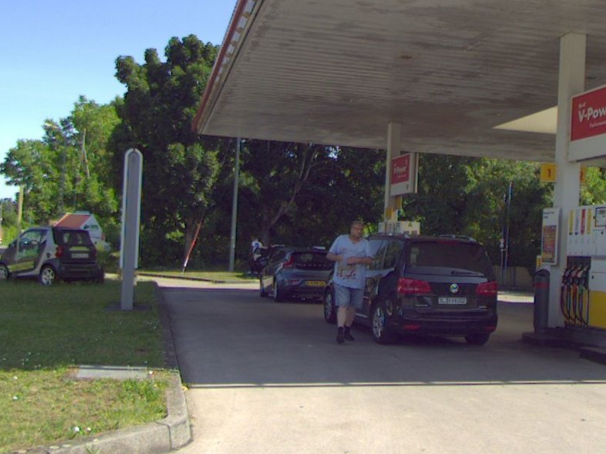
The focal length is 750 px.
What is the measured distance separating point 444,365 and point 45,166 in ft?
169

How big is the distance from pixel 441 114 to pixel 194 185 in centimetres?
1889

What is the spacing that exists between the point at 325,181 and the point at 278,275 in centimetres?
2251

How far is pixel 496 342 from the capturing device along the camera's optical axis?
11070mm

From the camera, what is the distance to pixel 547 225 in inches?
468

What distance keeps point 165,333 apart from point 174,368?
6.15 ft

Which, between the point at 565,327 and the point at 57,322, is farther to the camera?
the point at 565,327

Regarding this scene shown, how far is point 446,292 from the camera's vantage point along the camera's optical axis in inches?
416

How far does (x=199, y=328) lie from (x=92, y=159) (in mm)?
48260

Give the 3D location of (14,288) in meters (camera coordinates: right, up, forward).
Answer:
(-6.04, -1.22, 15.81)

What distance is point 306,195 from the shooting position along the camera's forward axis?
40.4 meters

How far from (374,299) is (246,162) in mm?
33108

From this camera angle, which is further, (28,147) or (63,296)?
(28,147)

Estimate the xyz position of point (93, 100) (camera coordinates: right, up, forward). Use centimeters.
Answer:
(-1656, 963, 5997)

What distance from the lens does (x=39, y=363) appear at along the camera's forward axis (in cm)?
724

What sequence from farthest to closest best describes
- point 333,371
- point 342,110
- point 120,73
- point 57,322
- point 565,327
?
point 120,73 → point 342,110 → point 565,327 → point 57,322 → point 333,371

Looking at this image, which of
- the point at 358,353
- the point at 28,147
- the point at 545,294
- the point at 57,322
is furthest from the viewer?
the point at 28,147

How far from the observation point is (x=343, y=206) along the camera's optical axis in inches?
1552

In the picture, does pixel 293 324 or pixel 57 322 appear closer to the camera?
pixel 57 322

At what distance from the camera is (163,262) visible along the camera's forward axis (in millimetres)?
39296

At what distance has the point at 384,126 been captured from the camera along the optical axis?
68.3 ft

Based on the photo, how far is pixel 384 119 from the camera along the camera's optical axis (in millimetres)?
20958

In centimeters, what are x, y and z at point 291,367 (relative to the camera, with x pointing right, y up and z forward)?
(-13, -152, 842)
